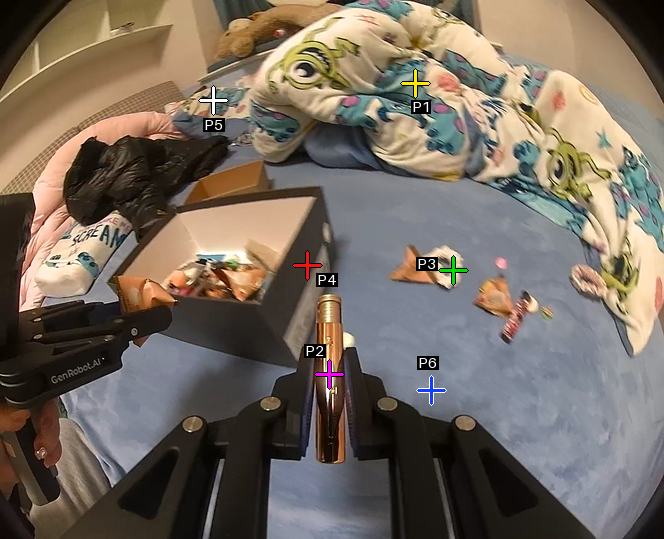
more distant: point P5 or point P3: Point P5
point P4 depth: 28.6 centimetres
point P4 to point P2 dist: 18.9 centimetres
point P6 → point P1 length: 64.1 centimetres
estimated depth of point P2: 10.8 centimetres
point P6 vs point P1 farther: Point P1
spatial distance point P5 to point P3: 144.7 centimetres
